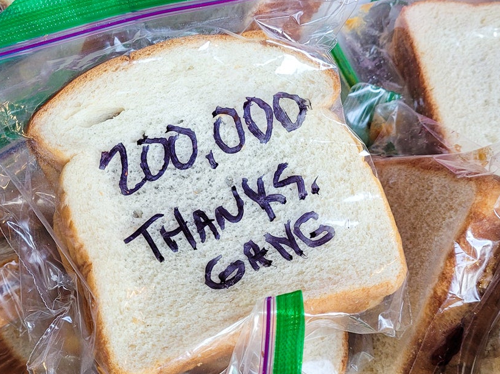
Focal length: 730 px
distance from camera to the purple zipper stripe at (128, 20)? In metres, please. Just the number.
0.282
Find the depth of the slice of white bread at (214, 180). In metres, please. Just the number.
0.274
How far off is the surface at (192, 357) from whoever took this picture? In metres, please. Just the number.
0.269
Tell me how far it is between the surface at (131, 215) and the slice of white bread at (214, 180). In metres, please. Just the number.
0.034
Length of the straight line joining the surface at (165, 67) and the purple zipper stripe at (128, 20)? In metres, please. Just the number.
0.024
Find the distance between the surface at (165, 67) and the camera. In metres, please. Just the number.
0.278
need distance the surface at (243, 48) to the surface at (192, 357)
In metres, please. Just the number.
0.118
